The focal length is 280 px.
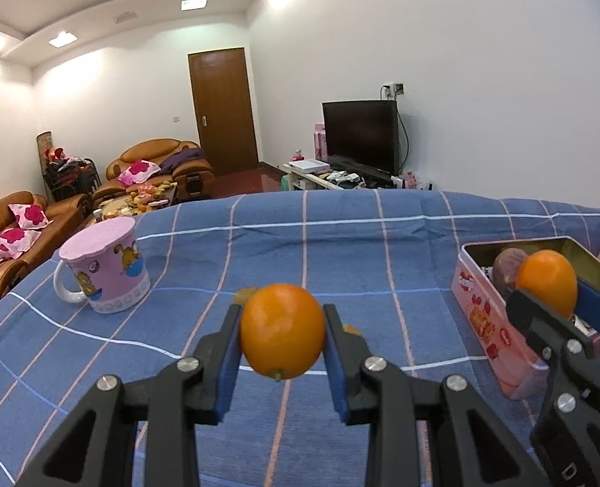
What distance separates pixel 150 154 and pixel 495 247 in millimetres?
3914

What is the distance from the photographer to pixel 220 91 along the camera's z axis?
366.9 centimetres

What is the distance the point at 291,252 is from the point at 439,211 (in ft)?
0.61

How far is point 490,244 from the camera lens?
23.7cm

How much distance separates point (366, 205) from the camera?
31.9 centimetres

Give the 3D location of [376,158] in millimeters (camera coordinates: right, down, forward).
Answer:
(482, -522, 1604)

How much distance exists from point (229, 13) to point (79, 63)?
2.53m

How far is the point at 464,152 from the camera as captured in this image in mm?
1150

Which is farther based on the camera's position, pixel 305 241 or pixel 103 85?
pixel 103 85

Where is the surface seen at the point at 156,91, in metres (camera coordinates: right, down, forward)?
(-2.105, -2.295, 3.217)

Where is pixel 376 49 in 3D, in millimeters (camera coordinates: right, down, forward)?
(528, -1275, 1429)

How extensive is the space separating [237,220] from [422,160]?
1435 millimetres

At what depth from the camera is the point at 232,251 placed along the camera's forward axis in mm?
321

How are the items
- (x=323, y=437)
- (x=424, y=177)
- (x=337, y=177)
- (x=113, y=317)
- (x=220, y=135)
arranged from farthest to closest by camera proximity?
(x=220, y=135) → (x=337, y=177) → (x=424, y=177) → (x=113, y=317) → (x=323, y=437)

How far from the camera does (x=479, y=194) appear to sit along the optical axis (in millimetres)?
1132

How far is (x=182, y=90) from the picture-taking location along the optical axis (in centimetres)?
339.5

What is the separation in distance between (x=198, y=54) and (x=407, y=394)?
4628mm

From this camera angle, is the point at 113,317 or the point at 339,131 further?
the point at 339,131

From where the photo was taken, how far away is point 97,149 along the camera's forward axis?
3113 millimetres

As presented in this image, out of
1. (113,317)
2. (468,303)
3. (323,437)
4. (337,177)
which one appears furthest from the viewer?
(337,177)

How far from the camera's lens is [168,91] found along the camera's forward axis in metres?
3.30

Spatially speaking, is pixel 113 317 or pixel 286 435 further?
pixel 113 317
